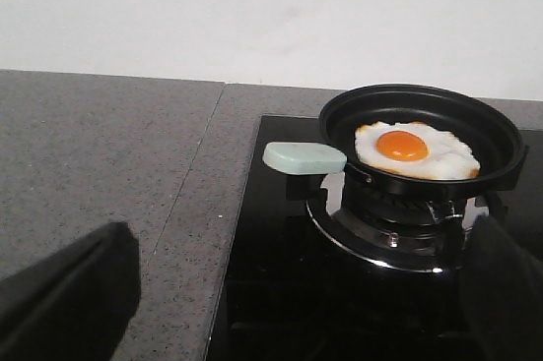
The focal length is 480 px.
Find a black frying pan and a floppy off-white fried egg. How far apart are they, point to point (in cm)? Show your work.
Black frying pan: at (494, 139), depth ≈ 42.2 cm
Floppy off-white fried egg: at (415, 150), depth ≈ 39.1 cm
Gap across the image ≈ 7.5 cm
Depth gap = 42.2 − 39.1 = 3.1 cm
Straight-line distance = √(gap across the image² + depth gap²) = √(7.5² + 3.1²) = 8.1 cm
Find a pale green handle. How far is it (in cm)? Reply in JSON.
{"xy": [288, 156], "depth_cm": 29.2}
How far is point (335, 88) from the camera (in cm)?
68.0
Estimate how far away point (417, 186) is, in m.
0.34
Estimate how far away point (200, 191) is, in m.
0.46
